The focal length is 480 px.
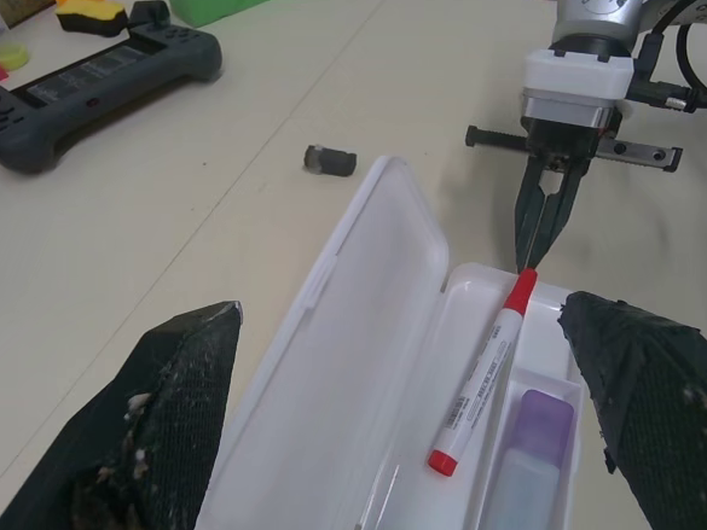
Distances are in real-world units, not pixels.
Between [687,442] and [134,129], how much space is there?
459 mm

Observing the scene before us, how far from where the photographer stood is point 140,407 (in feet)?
0.21

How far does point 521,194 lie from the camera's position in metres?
0.29

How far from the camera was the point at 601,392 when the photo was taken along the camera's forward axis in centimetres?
8.5

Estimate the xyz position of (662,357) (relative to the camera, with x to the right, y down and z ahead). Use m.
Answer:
(0.047, 0.014, 0.070)

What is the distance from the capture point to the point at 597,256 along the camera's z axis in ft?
1.04

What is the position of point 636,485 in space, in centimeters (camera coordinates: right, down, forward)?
(4.6, 3.6, 7.4)

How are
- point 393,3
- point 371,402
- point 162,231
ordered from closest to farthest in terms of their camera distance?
point 371,402 < point 162,231 < point 393,3

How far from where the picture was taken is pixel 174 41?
0.45m

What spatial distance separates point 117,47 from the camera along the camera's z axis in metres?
0.47

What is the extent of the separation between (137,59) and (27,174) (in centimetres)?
14.2

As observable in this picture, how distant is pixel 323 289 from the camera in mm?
203

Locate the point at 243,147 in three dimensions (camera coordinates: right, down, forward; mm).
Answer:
(-92, -98, 405)

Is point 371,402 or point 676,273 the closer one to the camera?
point 371,402

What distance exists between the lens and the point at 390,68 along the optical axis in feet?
1.55

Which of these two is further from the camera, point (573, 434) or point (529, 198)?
point (529, 198)

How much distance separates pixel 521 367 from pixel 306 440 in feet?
0.43

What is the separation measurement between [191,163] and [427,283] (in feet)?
0.74

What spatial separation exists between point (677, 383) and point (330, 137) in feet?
1.22

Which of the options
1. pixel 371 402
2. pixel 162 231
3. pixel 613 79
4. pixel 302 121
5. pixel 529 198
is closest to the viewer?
pixel 613 79

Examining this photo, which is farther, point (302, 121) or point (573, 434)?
point (302, 121)

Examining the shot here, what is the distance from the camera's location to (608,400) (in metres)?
0.08

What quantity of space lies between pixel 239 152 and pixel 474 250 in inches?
8.29
